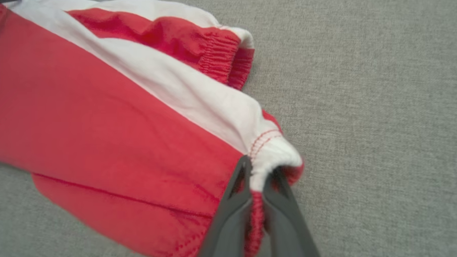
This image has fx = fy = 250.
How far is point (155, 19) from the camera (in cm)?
16.1
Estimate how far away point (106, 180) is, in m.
0.137
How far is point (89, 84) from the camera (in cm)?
16.0
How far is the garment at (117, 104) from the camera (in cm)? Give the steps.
Physical size ≈ 14.7 cm
Endpoints: (64, 208), (171, 2)
Apparent size = √((171 − 64)² + (208 − 2)²) = 232 px
Distance from the camera = focal length × physical size ÷ apparent size = 250 × 14.7 ÷ 232 = 15.8 cm
